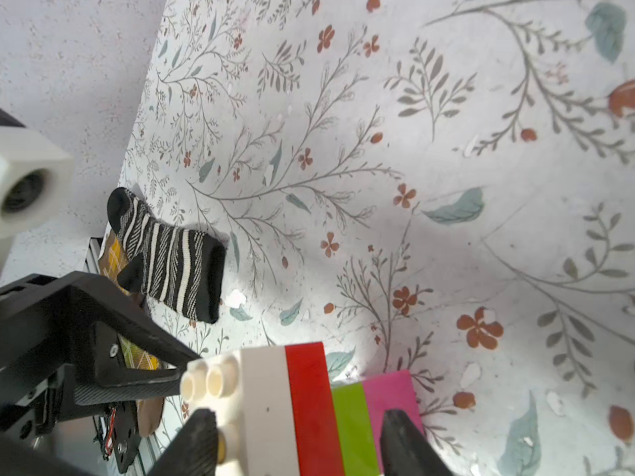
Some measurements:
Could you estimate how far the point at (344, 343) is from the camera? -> Close to 19.6 cm.
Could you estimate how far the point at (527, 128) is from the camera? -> Close to 14.6 cm.
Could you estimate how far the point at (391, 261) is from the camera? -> Close to 18.2 cm.
